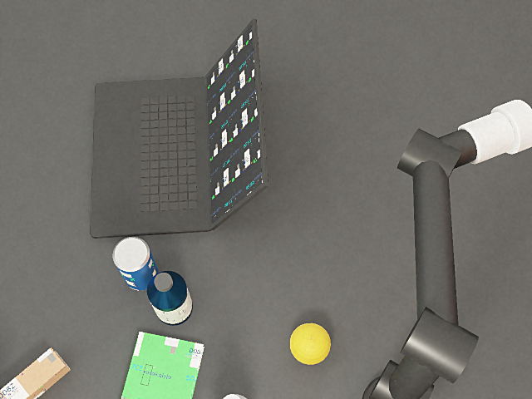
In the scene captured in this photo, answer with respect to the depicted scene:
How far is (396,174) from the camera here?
1499mm

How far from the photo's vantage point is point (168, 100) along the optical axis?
5.106ft

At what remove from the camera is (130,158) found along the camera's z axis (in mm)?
1501

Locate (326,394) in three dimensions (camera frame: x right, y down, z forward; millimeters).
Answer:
(109, 351, 1320)

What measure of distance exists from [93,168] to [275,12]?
54.9cm

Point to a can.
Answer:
(135,263)

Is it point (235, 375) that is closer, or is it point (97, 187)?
point (235, 375)

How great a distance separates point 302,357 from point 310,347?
25 mm

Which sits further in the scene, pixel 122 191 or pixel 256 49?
pixel 122 191

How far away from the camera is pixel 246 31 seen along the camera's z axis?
56.20 inches

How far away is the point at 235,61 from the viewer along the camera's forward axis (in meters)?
1.45

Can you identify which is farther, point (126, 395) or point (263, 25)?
point (263, 25)

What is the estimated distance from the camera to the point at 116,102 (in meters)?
1.55

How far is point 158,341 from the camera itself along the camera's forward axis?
133.9 centimetres

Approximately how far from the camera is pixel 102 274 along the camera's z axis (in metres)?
1.41

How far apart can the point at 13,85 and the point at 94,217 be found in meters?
0.38

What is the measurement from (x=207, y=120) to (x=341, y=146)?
0.28 metres

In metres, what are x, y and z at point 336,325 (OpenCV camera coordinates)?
(0.132, 0.236, 1.371)
